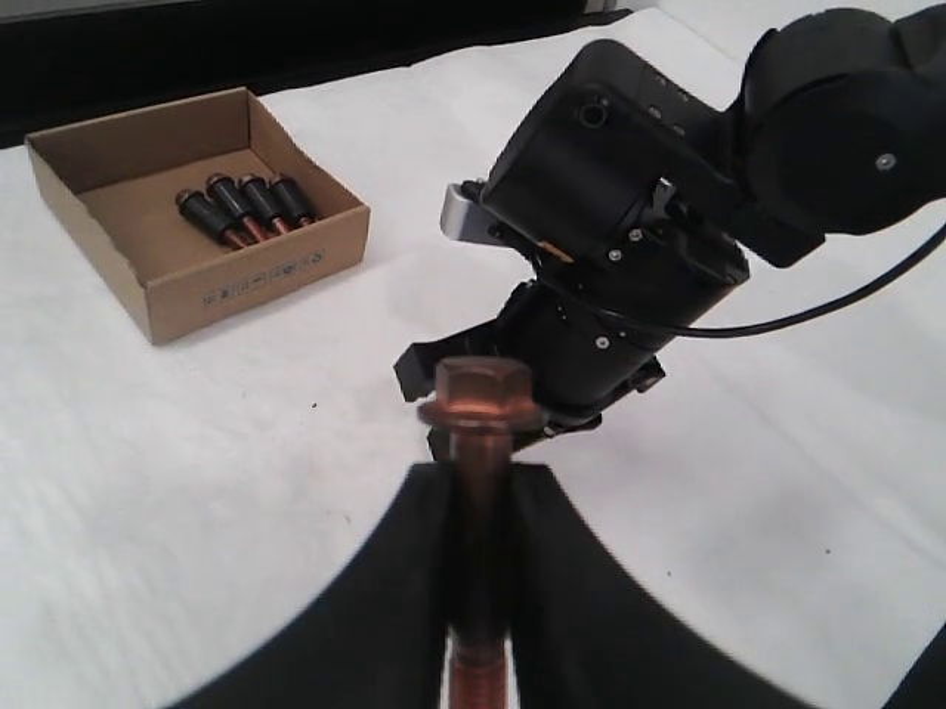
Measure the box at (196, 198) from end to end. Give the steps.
Physical span ≈ 15.3 cm
Edge pixels: (79, 246), (305, 155)
Apparent span = sqrt((305 - 79)^2 + (246 - 155)^2) = 244 px
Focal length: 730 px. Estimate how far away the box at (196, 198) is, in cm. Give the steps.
Depth = focal length * physical span / apparent span = 730 * 15.3 / 244 = 45.8 cm
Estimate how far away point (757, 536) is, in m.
0.441
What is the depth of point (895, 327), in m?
0.605
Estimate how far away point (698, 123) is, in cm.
24.8
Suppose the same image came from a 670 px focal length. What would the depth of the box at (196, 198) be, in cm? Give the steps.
Depth = focal length * physical span / apparent span = 670 * 15.3 / 244 = 42.0 cm
